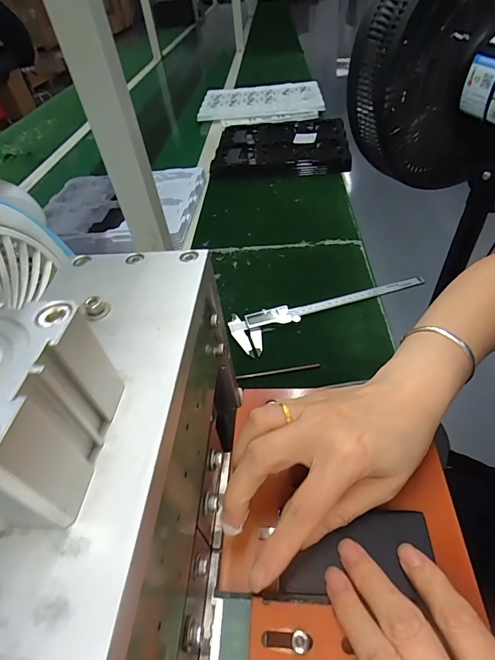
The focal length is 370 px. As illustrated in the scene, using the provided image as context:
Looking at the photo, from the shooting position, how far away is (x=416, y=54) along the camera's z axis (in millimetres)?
494

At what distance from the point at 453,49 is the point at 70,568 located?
2.292 feet

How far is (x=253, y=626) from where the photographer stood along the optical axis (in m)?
0.179

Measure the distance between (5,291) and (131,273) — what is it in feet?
0.656

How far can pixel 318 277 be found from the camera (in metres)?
0.579

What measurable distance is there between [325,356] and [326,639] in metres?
0.304

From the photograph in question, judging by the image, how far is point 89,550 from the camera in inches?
3.98

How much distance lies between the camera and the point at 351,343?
462 mm

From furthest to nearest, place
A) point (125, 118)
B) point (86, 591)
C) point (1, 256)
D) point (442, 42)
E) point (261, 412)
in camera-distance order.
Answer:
point (442, 42), point (125, 118), point (1, 256), point (261, 412), point (86, 591)

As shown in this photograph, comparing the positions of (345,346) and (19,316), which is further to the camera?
(345,346)

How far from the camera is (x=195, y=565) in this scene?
18.1cm

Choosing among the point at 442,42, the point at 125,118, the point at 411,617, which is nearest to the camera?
the point at 411,617

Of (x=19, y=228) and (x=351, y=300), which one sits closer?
(x=19, y=228)

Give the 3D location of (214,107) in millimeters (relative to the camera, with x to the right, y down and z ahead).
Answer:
(-102, -703, 1167)

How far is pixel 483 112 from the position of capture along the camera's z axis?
47.3 cm

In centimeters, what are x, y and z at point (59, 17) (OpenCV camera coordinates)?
(-17.0, -28.4, 34.0)

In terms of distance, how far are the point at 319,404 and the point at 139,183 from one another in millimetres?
362

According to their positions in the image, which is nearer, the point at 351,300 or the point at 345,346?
the point at 345,346

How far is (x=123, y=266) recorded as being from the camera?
19.7 centimetres

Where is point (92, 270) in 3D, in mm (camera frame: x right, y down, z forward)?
(-82, -32, 198)

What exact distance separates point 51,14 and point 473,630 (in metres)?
0.533

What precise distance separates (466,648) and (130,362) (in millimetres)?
184

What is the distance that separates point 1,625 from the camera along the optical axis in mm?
91
